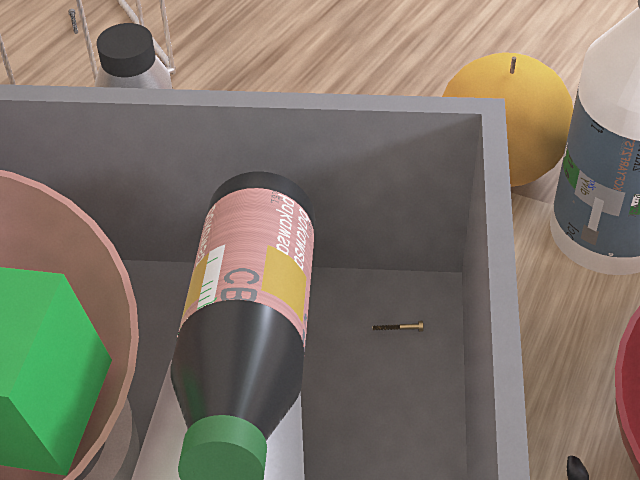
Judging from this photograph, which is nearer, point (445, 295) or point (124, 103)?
point (124, 103)

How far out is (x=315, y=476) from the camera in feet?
1.69

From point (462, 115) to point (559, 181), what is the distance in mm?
108

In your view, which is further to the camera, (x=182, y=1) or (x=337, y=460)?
(x=182, y=1)

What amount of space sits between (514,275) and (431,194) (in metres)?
0.12

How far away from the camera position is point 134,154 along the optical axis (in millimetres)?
541

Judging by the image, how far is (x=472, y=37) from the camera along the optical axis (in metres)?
0.73

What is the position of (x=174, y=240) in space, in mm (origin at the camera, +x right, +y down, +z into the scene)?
(-79, 0, 590)

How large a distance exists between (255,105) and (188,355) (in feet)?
0.50

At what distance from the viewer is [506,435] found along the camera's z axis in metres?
0.40

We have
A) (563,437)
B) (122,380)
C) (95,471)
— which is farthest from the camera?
(563,437)

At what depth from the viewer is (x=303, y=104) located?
0.51 meters

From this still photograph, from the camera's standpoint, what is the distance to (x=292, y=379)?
1.348 feet

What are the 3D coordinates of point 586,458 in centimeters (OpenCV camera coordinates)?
(12.8, 10.5, 52.3)

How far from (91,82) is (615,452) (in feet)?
1.31

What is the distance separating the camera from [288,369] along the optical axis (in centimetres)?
40.9

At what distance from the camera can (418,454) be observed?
0.52 m

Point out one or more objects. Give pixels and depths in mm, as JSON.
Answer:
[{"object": "bottle", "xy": [243, 325], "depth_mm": 407}]
